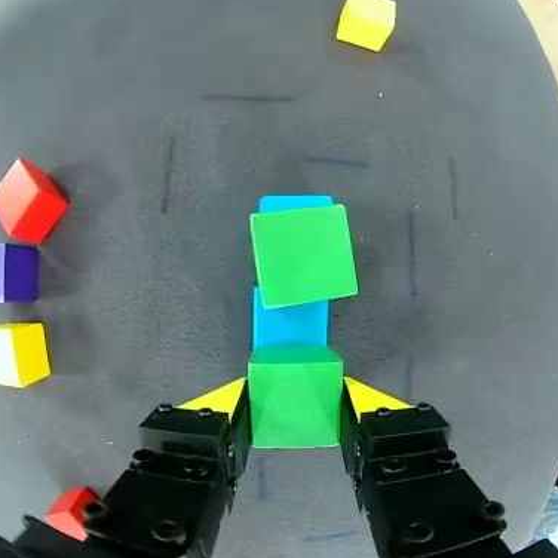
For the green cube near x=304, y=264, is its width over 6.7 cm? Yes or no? no
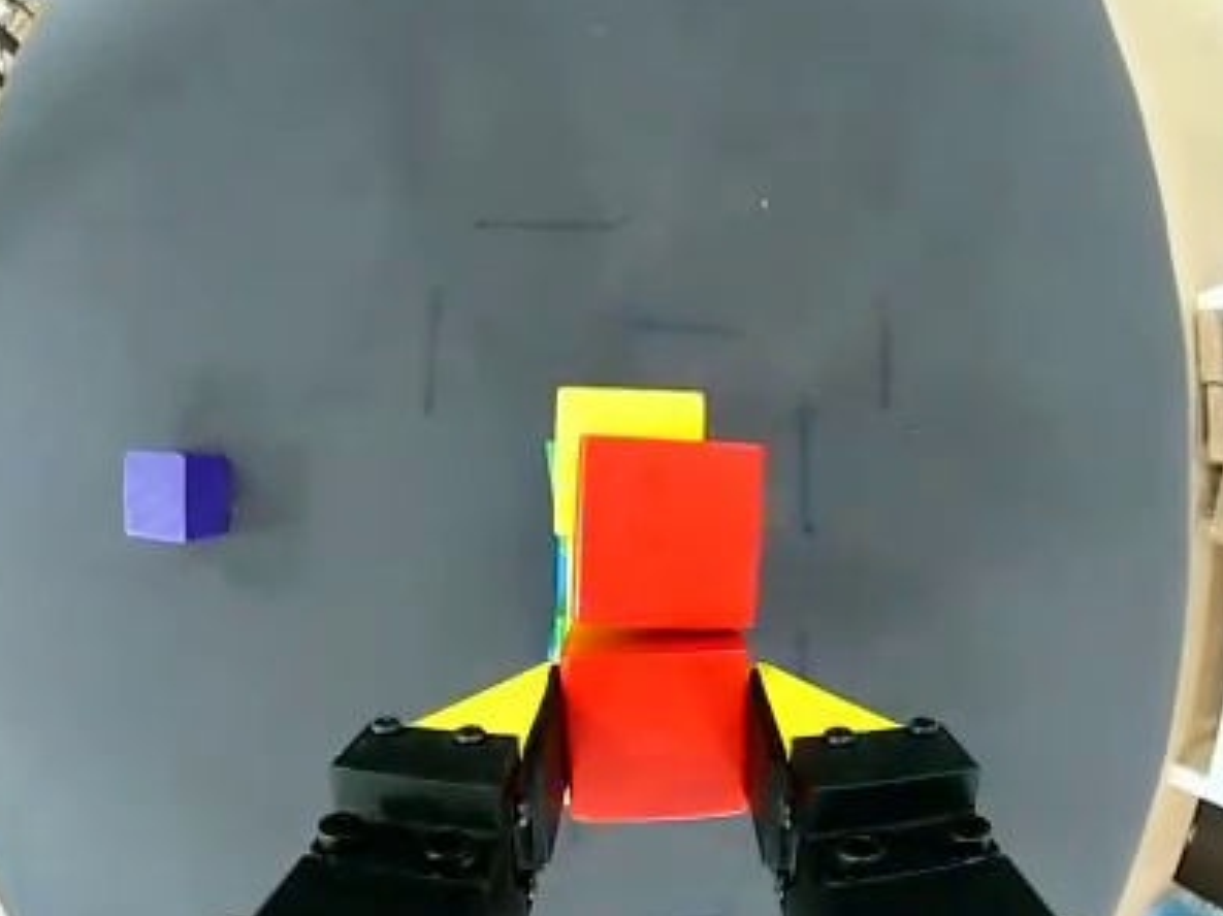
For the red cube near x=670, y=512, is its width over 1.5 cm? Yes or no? yes
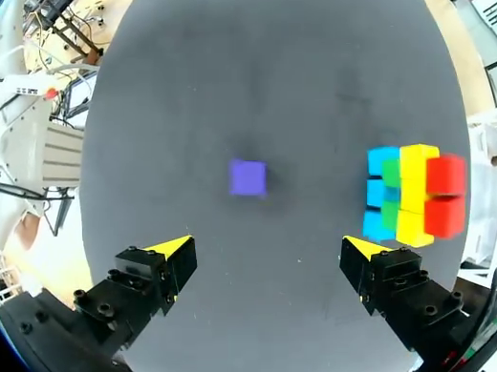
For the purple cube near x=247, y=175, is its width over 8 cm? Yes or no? no
